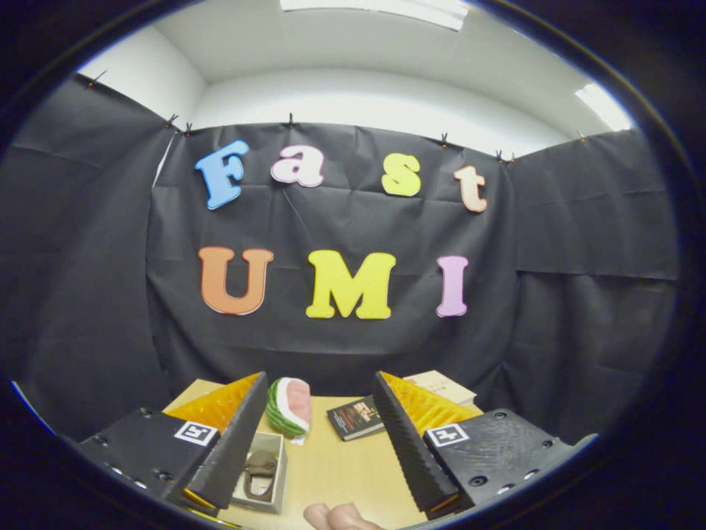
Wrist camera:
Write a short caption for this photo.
A fisheye view of a two-fingered gripper over a wooden table in front of a black curtain.
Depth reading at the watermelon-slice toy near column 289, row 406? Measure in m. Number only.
0.549
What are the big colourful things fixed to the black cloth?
Cut-out letters
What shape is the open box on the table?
Rectangular
